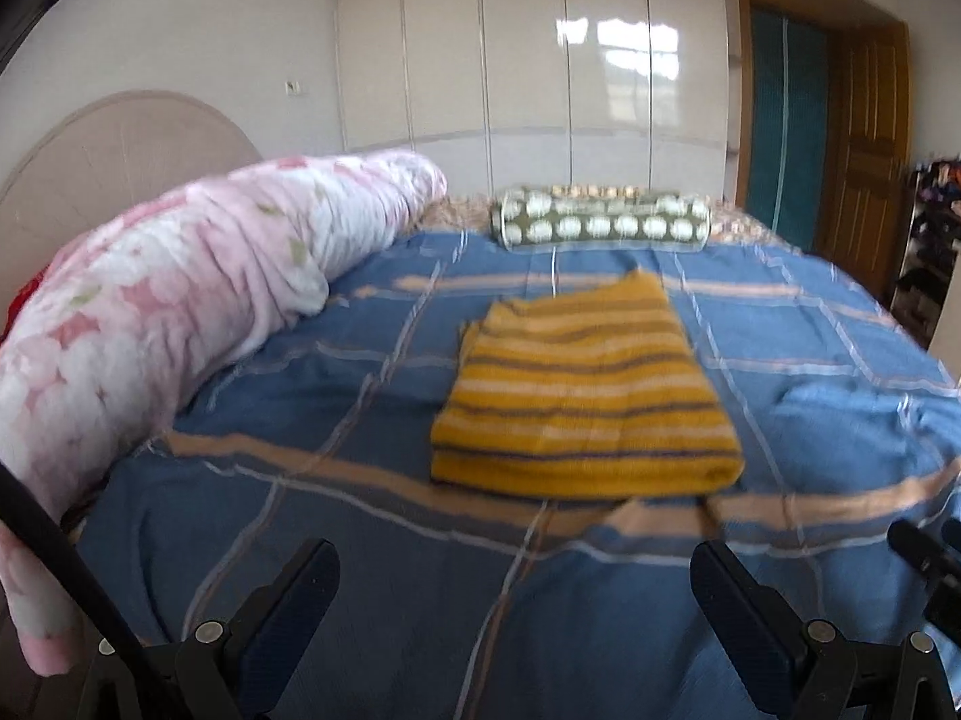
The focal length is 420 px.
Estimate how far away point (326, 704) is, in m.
0.157
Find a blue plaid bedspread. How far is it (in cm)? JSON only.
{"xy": [521, 660], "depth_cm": 17.8}
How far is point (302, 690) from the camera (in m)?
0.160
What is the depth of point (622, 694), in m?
0.164
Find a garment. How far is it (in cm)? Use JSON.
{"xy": [578, 396], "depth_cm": 30.0}
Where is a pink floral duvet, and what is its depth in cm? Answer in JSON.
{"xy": [176, 289], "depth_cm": 29.5}
